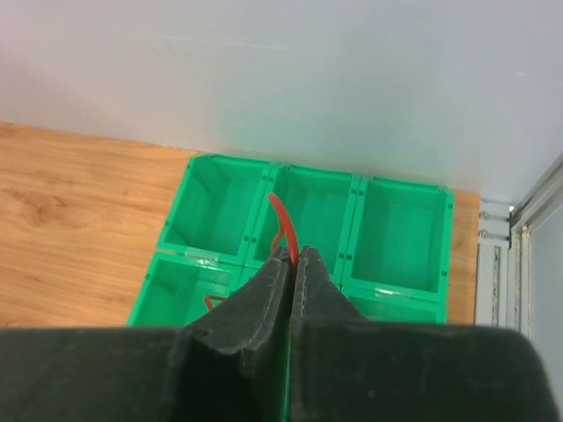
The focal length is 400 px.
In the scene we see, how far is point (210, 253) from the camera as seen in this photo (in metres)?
0.500

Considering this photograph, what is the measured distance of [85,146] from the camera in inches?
27.99

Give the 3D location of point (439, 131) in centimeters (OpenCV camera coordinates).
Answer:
(19.4, -9.7, 47.0)

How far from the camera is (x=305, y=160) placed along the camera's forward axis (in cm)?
60.9

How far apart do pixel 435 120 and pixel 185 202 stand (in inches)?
13.47

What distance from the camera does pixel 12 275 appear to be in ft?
2.037

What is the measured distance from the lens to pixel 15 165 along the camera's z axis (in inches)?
28.14

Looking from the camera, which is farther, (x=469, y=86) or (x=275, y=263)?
(x=469, y=86)

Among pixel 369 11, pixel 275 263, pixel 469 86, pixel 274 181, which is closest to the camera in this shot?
pixel 275 263

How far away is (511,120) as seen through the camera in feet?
1.386

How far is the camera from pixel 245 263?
19.28 inches

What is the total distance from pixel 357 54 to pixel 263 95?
14.1 centimetres

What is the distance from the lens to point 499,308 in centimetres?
52.1

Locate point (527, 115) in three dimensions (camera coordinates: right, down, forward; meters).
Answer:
(0.268, -0.104, 0.411)

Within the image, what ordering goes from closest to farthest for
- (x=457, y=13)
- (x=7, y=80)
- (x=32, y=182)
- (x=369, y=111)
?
(x=457, y=13)
(x=369, y=111)
(x=7, y=80)
(x=32, y=182)

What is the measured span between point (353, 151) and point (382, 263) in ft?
0.536

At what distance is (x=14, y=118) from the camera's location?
2.432 ft

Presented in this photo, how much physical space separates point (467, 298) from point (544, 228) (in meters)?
0.147

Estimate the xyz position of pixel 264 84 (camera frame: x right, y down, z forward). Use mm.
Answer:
(-19, -154, 481)

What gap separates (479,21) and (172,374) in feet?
1.295

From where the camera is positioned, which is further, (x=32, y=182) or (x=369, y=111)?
(x=32, y=182)

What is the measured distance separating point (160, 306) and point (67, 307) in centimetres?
16.0

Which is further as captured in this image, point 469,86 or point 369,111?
point 369,111
